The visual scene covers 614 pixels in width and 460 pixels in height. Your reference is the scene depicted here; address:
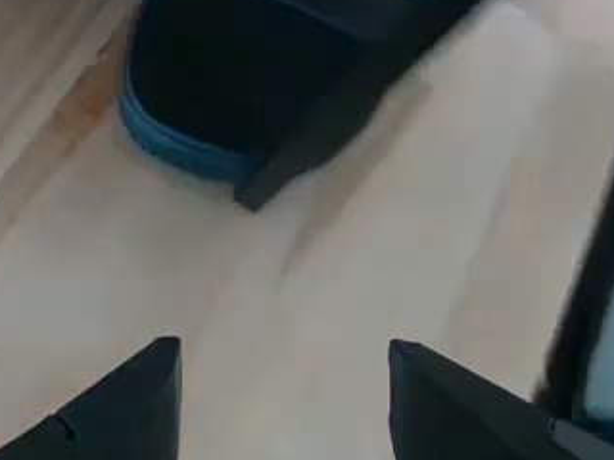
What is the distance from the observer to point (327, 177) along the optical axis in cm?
27.8

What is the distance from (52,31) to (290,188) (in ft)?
0.38

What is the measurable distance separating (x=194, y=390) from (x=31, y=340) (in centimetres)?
6.3

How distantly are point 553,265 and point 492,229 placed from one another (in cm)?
3.8

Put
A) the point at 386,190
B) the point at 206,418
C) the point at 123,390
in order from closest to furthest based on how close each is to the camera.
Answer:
1. the point at 123,390
2. the point at 206,418
3. the point at 386,190

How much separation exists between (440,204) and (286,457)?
0.14 metres

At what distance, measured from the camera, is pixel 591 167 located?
34.6cm

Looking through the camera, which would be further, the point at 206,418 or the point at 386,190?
the point at 386,190

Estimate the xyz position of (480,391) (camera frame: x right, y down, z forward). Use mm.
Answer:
(23, 21, 84)

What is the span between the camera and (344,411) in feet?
0.83

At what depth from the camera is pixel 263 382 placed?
0.797 ft

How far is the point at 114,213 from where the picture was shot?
235 millimetres

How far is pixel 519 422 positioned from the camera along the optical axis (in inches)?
2.94

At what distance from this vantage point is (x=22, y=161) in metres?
0.23

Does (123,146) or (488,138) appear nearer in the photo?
(123,146)

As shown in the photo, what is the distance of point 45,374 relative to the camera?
0.689ft

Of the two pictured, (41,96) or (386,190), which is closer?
(41,96)

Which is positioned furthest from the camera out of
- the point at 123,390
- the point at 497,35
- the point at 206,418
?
the point at 497,35

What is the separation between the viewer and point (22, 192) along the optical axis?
222 mm

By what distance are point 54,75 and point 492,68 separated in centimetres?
21.7

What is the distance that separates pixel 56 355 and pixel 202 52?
0.12 metres

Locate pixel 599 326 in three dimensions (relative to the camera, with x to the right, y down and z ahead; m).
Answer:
(0.143, 0.048, 0.321)

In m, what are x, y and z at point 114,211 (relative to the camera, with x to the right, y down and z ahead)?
(-0.075, -0.007, 0.235)
